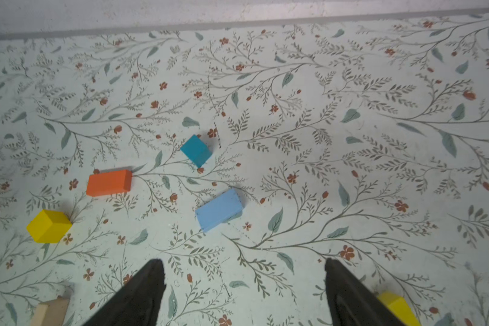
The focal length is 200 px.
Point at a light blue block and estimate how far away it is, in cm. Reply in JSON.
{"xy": [221, 209], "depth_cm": 26.8}
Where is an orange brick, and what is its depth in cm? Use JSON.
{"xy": [106, 182], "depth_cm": 30.2}
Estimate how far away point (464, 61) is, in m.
0.322
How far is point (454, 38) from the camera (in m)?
0.340
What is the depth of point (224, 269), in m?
0.254
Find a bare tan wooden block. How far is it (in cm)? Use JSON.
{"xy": [46, 322], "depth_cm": 23.6}
